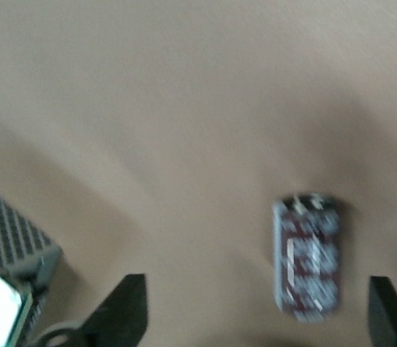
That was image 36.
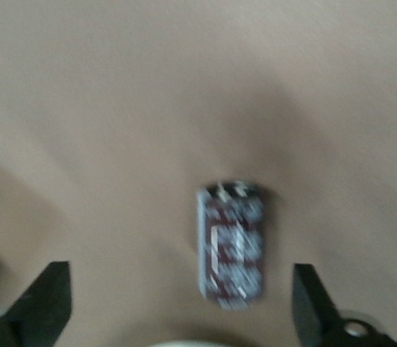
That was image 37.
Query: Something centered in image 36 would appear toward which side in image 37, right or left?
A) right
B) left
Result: B) left
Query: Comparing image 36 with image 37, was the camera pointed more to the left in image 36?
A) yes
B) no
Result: A) yes
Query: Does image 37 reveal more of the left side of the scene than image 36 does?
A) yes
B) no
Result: B) no
